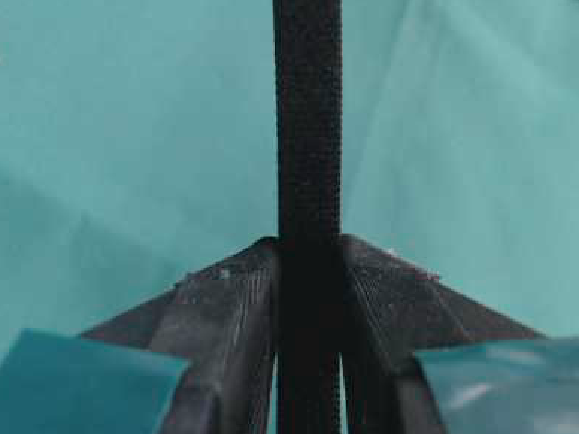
<question>Give me the range from the camera to the surface at (115, 139). Roughly is fine.</question>
<answer>That's 42 cm.</answer>
<question>Could you estimate how far the surface at (373, 23) is from the camera? Roughly is fine.</question>
<answer>Maybe 57 cm.</answer>
<question>Distance between the surface at (115, 139) and the surface at (409, 143) please
Roughly is fine.</question>
<answer>Around 18 cm, point to point.</answer>
<question>Depth estimate for the surface at (367, 9), please. Roughly is fine.</question>
<answer>Roughly 57 cm.</answer>
<question>How far away does the surface at (290, 166) sit from the point where this was shot? Roughly is fine.</question>
<answer>About 15 cm.</answer>
<question>Compute the depth difference, the surface at (409, 143) minus the surface at (299, 296). Roughly is fine.</question>
<answer>Roughly 38 cm.</answer>
<question>Check whether the distance from the camera to the surface at (112, 85) exceeds 70 cm. (Y/N)</question>
<answer>N</answer>
